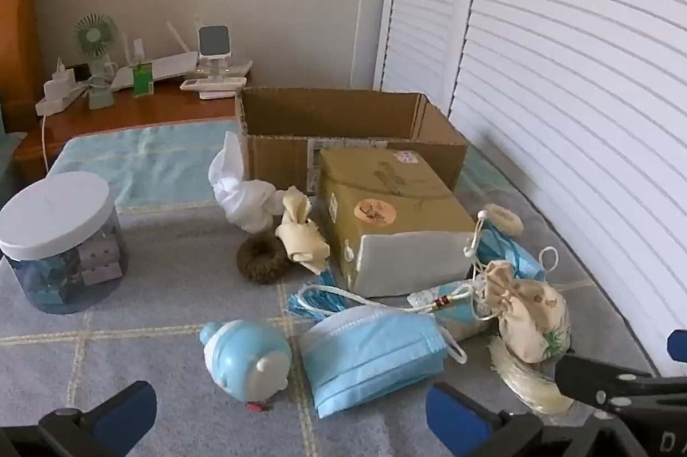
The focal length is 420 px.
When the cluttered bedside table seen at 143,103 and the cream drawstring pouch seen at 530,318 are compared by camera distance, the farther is the cluttered bedside table.
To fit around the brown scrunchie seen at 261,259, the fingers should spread 4 cm.
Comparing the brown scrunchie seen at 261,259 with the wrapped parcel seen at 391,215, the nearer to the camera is the wrapped parcel.
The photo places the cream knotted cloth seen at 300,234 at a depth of 31 cm.
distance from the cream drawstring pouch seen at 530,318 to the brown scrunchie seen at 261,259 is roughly 20 cm
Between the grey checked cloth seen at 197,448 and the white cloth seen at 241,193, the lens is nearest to the grey checked cloth.
